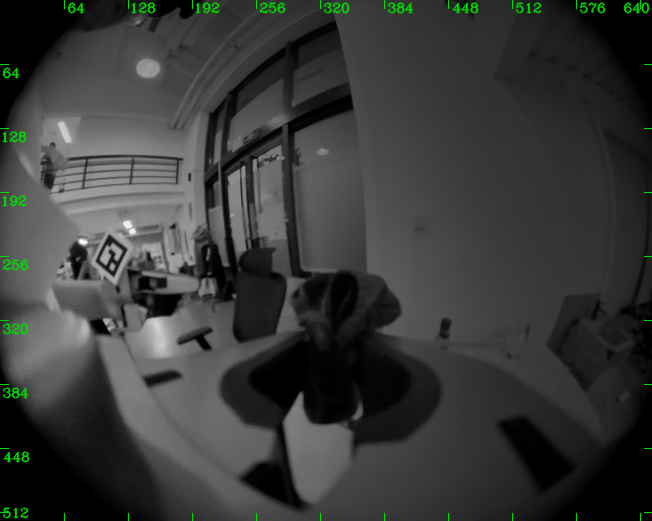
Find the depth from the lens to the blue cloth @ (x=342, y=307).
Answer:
93mm
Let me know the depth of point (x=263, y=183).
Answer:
1965mm
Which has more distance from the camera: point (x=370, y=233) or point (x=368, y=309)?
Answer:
Point (x=370, y=233)
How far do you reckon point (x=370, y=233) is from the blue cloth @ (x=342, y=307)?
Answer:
1043mm
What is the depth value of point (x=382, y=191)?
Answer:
988mm
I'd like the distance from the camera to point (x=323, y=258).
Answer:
1725mm
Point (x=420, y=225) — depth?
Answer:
909mm
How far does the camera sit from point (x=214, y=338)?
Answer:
1665mm
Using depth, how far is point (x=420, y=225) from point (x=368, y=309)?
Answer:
1023mm
